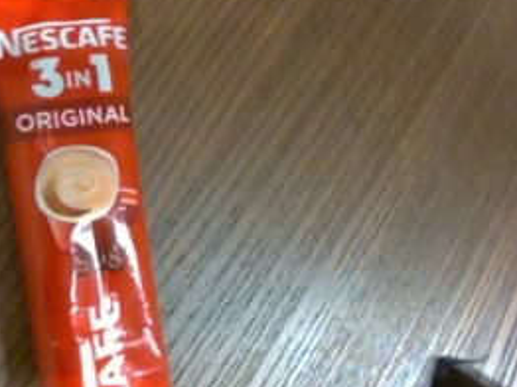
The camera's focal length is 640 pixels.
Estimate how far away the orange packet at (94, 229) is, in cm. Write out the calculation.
True span: about 2.8 cm
Endpoints: (19, 238), (145, 224)
Span in the image = sqrt((145 - 19)^2 + (238 - 224)^2) = 127 px
Depth = focal length * true span / span in the image = 640 * 2.8 / 127 = 14.1 cm
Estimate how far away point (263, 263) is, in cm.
17.0
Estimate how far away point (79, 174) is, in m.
0.139
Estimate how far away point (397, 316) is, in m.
0.190
